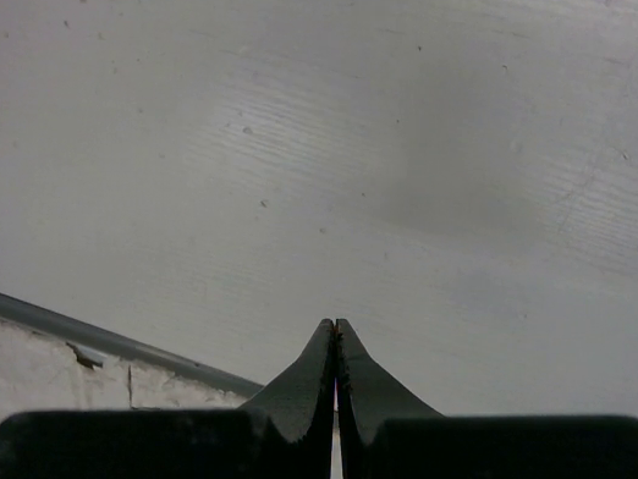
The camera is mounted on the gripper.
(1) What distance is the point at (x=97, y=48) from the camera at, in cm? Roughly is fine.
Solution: ~23 centimeters
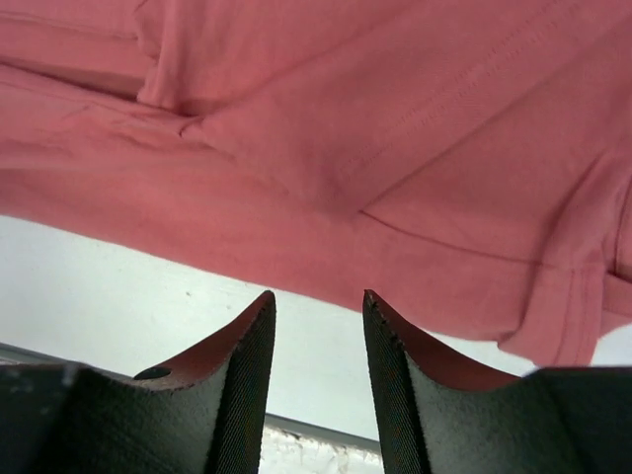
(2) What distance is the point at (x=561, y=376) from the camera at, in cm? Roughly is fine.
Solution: ~3 centimeters
